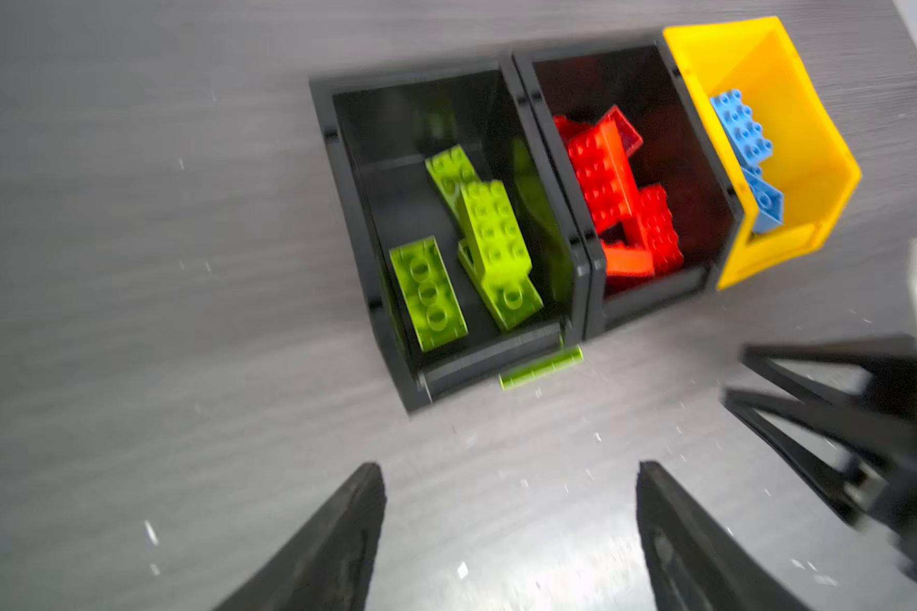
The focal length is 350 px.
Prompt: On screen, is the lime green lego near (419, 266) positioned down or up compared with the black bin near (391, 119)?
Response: down

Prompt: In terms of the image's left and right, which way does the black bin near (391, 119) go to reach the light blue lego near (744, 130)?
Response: right

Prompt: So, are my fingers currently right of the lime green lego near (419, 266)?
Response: yes

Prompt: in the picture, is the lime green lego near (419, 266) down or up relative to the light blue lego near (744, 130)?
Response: down

